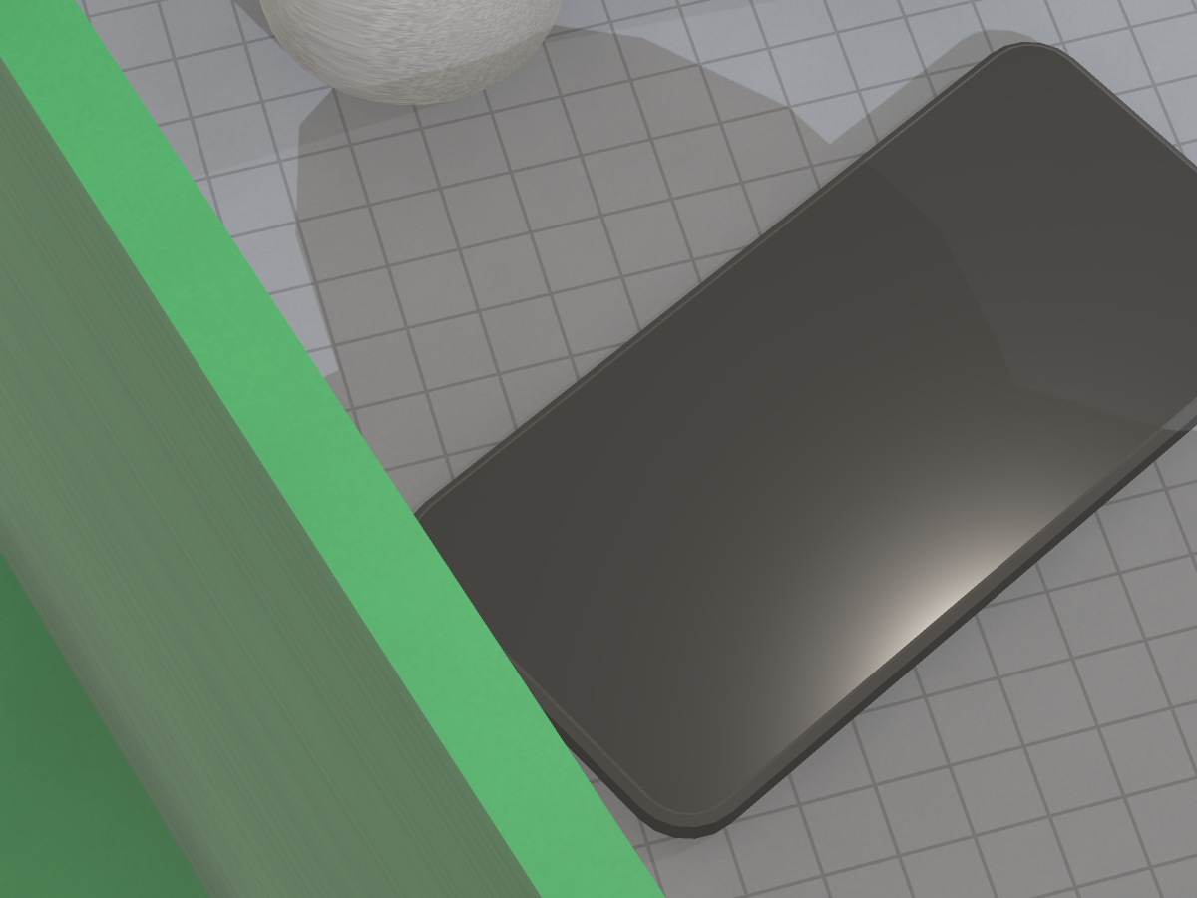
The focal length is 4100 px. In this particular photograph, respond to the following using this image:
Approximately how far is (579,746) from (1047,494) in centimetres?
9.3

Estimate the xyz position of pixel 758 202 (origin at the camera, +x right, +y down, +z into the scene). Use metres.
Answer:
(0.029, -0.044, 0.738)

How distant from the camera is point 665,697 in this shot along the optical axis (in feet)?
2.240

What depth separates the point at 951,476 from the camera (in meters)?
0.703

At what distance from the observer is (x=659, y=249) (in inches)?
28.85

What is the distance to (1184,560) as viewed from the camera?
706mm

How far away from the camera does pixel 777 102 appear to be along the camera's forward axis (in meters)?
0.748

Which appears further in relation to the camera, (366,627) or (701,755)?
(701,755)

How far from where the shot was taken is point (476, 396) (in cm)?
71.8

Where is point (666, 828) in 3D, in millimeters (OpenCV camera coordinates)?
(11, 62, 676)

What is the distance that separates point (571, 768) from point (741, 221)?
0.301 m

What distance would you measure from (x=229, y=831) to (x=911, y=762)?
0.129 meters

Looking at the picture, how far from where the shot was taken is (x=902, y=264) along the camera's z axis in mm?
723

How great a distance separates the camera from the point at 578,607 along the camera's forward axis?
0.690m

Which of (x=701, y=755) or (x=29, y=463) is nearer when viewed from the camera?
(x=29, y=463)

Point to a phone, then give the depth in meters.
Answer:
(841,440), 0.706 meters

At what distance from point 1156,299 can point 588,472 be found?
0.106 m

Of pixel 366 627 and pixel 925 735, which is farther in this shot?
pixel 925 735
